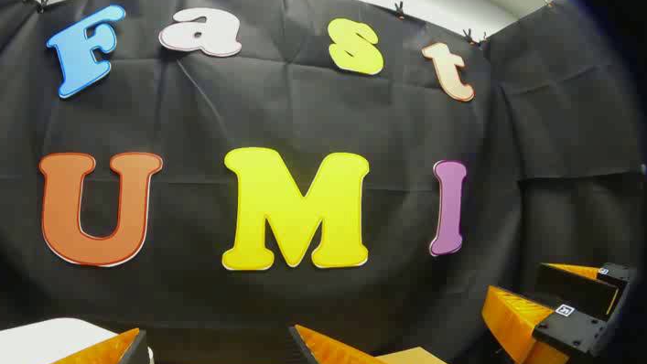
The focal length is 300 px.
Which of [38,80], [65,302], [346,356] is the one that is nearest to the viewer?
[346,356]

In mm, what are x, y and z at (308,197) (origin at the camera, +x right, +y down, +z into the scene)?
(-33, 39, 674)

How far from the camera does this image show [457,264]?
82.9cm

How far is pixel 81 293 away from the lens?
0.447m

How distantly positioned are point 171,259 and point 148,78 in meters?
0.526

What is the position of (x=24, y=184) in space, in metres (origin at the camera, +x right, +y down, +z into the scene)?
(-0.693, -0.019, 0.423)

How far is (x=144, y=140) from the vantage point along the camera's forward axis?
0.581m

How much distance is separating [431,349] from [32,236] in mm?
1234

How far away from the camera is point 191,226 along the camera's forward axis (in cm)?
57.6

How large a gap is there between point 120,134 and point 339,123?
0.552 m

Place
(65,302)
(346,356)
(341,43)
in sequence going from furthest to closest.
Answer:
(341,43)
(65,302)
(346,356)

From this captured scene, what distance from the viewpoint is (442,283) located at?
805 mm

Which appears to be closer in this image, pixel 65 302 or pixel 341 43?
pixel 65 302

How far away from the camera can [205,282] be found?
56.4cm

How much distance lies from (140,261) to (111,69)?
0.586 m

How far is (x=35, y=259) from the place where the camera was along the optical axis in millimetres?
405

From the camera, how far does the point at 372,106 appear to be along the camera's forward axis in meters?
0.804

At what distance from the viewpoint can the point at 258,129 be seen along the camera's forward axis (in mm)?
678

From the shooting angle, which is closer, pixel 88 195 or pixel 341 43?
pixel 88 195

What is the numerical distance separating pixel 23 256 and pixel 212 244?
48.8cm

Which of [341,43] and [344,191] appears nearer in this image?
[344,191]

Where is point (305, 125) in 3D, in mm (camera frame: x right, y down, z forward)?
(-40, -159, 723)

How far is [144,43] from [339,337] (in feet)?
3.482
